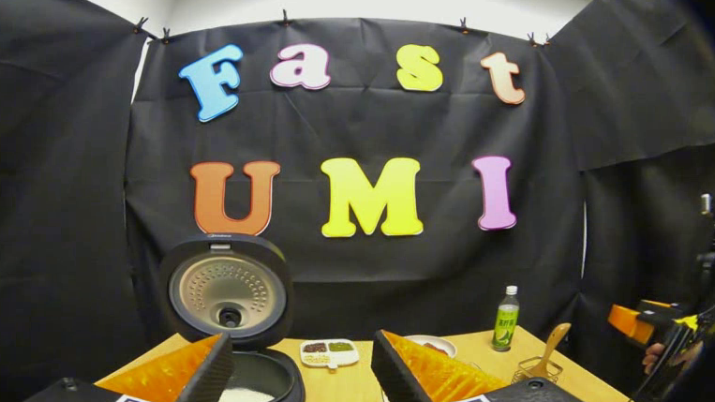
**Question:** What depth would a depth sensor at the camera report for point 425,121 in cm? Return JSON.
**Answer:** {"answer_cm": 106.0}

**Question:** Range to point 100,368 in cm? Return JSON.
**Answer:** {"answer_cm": 58.2}

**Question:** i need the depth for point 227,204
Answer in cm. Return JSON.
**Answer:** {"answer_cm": 95.5}

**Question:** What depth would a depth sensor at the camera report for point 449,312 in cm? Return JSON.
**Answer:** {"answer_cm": 99.8}

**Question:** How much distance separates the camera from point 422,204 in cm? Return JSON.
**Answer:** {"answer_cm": 104.0}

